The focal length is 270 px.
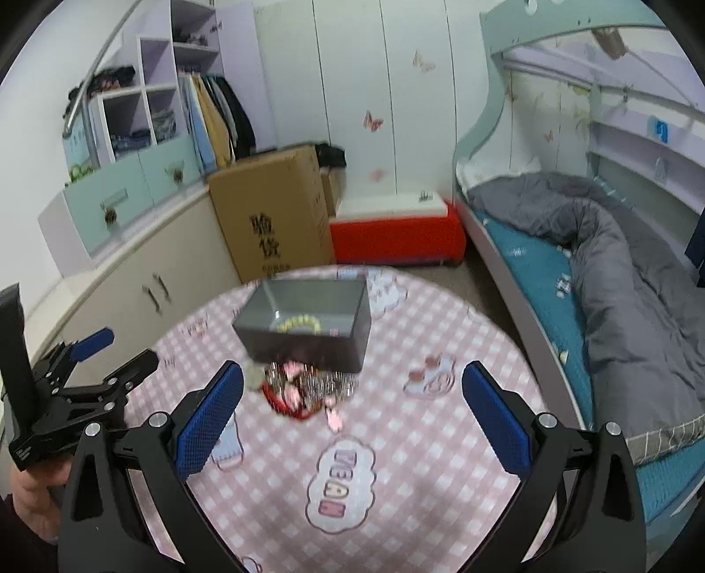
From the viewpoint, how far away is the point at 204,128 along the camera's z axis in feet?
3.308

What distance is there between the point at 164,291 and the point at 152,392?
665 millimetres

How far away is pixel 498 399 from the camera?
0.077 meters

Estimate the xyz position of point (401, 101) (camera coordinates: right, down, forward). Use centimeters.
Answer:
(29.9, -111.1, 132.9)

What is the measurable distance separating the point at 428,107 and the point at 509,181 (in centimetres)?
64.7

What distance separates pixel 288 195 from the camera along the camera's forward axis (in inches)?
41.00

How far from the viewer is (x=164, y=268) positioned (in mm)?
818

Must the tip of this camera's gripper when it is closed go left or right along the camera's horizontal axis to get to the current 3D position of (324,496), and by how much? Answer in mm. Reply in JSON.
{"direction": "left", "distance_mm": 25}

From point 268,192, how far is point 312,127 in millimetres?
754

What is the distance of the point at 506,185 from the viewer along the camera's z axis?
123.8 centimetres

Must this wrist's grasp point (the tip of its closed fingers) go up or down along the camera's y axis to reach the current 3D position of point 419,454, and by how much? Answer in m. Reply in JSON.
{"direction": "down", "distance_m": 0.116}

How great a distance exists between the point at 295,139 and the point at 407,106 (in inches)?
28.54

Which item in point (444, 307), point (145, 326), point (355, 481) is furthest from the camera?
point (145, 326)

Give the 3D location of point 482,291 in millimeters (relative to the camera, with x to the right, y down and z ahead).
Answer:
(732, 21, 1400)

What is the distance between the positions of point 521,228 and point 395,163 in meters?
0.901

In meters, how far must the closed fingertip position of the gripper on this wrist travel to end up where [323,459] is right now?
0.156

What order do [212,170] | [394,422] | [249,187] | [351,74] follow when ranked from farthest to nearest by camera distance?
[351,74] > [212,170] > [249,187] > [394,422]

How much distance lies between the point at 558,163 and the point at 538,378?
1.618m

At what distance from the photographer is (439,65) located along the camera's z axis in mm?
1148

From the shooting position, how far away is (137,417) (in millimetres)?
255

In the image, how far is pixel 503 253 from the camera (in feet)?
3.144

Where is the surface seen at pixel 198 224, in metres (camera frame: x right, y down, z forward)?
(-0.653, -0.273, 1.016)

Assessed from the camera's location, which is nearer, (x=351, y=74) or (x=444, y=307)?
(x=444, y=307)

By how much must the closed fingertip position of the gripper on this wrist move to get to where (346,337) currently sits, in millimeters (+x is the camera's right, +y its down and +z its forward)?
(-6, 11, 129)

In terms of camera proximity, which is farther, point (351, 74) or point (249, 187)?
point (351, 74)

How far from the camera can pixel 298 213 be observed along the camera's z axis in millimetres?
1096

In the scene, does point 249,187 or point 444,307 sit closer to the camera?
point 444,307
